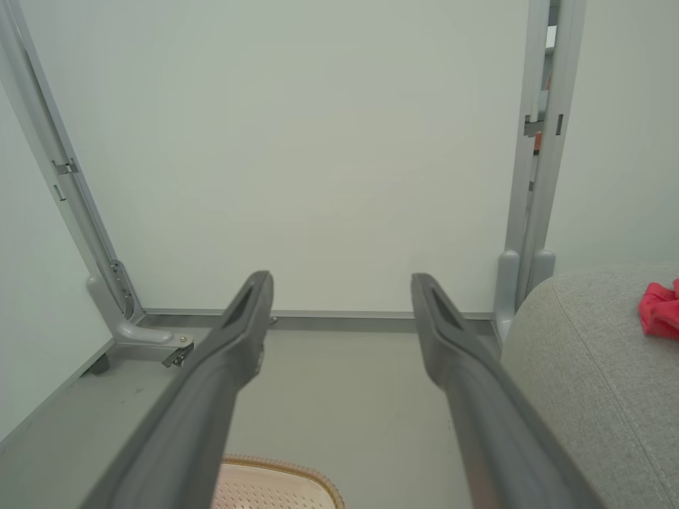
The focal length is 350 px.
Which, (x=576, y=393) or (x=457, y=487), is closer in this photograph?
(x=576, y=393)

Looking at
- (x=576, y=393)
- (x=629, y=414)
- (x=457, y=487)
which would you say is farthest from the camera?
(x=457, y=487)

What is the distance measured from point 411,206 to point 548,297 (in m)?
0.321

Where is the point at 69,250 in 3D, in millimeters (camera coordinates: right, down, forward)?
(-563, -8, 695)

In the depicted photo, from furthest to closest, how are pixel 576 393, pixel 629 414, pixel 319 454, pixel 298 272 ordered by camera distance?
pixel 298 272 → pixel 319 454 → pixel 576 393 → pixel 629 414

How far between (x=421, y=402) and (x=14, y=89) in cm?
95.6

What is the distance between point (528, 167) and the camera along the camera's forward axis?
624 millimetres

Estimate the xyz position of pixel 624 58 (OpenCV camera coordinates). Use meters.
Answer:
(0.442, -0.305, 0.524)

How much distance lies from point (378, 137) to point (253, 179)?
266mm

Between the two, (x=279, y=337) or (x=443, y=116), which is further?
(x=279, y=337)

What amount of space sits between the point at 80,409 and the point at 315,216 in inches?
26.26

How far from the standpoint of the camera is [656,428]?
0.244 metres

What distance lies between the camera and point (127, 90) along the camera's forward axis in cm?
65.9

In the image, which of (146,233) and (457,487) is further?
(146,233)

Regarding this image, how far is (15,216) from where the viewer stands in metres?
0.594

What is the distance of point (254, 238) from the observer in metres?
0.771

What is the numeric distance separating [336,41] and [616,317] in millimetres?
558

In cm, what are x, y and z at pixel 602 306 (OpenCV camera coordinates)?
(27.4, 5.4, 35.9)

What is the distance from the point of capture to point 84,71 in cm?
65.1

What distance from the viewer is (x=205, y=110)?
65.9 cm

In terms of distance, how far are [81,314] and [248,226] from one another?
409 millimetres

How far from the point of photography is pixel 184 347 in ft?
2.569

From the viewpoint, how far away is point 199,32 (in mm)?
597
